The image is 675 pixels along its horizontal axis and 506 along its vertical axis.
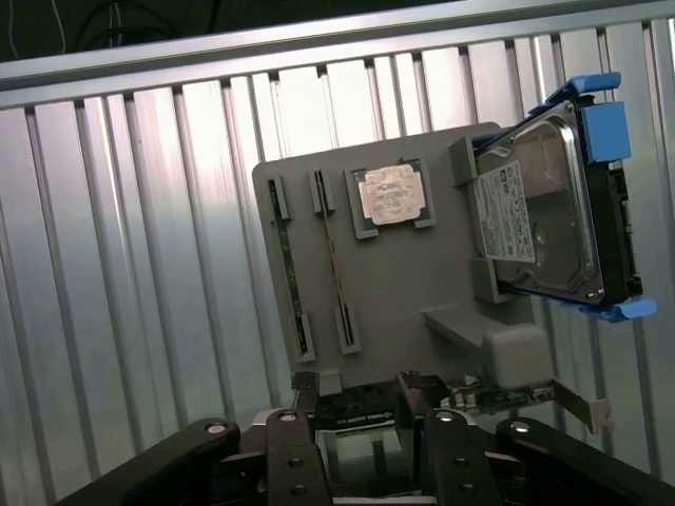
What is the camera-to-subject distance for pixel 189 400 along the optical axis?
0.344 meters

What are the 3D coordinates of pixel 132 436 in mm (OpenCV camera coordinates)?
(-170, 149, 343)

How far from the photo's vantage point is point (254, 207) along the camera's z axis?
340 millimetres

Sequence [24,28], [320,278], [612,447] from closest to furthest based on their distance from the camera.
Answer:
[320,278], [612,447], [24,28]

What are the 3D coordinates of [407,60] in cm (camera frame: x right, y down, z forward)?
(5.9, -16.4, 34.3)

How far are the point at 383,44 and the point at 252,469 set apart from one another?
1.108 ft

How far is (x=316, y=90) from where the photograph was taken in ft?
1.120

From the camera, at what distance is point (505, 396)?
0.925ft

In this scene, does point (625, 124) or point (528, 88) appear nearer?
point (625, 124)

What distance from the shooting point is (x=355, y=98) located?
342 mm

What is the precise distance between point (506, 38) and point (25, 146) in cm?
40.8

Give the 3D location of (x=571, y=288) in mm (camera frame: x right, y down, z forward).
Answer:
(123, 16, 216)

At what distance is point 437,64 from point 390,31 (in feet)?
0.157

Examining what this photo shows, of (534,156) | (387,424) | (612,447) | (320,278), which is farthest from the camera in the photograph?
(612,447)

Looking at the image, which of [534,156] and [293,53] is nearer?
[534,156]

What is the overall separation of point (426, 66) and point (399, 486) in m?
0.346

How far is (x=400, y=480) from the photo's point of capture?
1.105ft

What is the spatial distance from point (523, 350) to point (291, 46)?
288mm

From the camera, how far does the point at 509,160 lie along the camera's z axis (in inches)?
9.99

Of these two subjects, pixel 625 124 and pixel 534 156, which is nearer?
pixel 625 124

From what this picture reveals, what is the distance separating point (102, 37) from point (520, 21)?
1225mm

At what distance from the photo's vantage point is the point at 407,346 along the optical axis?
340mm

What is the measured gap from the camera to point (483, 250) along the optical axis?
32.2 cm
